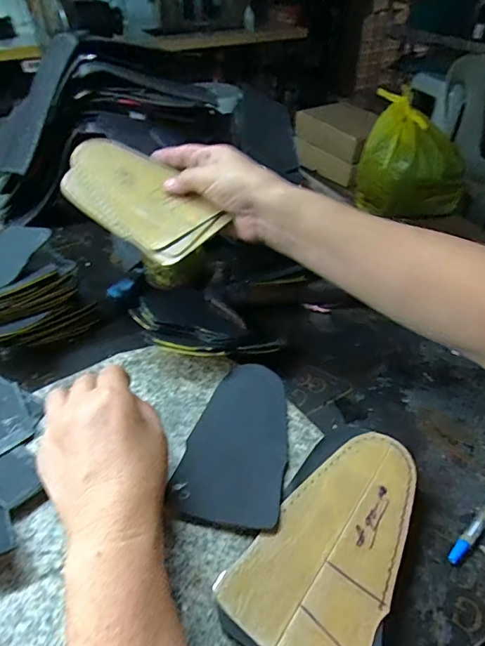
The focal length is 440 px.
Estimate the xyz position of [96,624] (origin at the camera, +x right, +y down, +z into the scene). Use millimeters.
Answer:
(-70, 145, 210)

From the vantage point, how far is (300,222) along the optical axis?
0.35m

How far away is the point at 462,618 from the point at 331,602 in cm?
9.0

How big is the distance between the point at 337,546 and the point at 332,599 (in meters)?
0.03

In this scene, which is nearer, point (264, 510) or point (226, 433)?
point (264, 510)

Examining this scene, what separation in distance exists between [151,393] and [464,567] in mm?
273

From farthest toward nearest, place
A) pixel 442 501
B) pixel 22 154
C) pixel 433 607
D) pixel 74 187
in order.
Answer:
pixel 22 154 > pixel 74 187 > pixel 442 501 > pixel 433 607

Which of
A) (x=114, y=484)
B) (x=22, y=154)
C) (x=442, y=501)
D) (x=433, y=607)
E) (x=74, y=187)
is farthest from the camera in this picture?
(x=22, y=154)

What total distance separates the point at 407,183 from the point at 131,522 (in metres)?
1.09

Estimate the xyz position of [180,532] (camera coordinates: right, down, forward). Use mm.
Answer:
(-42, 145, 301)

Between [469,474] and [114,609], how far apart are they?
0.927ft

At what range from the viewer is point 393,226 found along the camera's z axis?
0.35 meters

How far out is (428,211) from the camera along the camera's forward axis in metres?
1.18

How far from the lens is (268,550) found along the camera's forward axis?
0.29 m

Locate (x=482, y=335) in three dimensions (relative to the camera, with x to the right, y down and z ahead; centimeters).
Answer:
(18.0, 1.0, 32.8)

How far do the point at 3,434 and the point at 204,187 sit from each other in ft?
0.86

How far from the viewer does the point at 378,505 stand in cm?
30.9

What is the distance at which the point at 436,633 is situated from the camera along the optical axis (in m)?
0.27

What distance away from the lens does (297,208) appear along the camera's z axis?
0.35 meters

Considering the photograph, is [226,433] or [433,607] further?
[226,433]

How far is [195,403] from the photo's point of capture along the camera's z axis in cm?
38.4

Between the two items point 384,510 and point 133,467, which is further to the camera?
point 384,510

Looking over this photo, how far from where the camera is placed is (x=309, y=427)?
1.194ft
